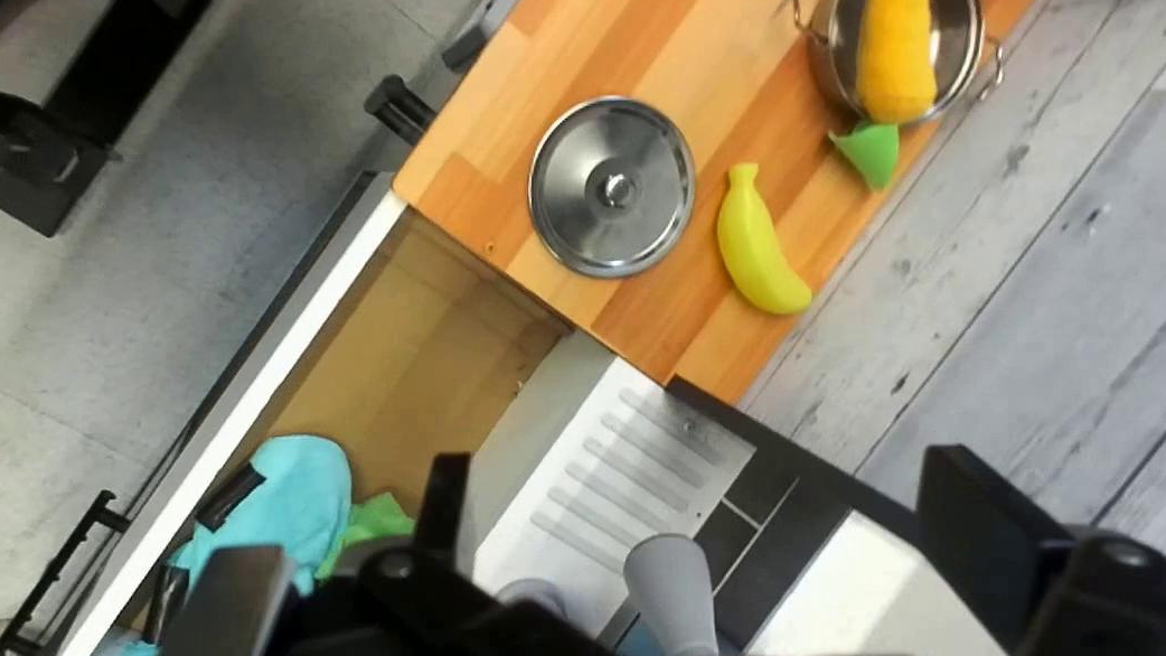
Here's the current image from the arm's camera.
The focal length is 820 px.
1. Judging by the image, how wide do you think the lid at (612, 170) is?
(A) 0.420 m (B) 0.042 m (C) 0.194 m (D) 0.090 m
D
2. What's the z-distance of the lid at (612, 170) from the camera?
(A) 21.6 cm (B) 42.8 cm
B
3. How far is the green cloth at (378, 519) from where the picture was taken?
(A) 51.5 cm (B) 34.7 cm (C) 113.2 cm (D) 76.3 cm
A
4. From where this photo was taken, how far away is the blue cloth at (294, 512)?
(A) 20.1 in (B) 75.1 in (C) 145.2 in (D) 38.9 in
A
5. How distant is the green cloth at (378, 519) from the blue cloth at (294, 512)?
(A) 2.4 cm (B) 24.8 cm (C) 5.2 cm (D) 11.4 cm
C
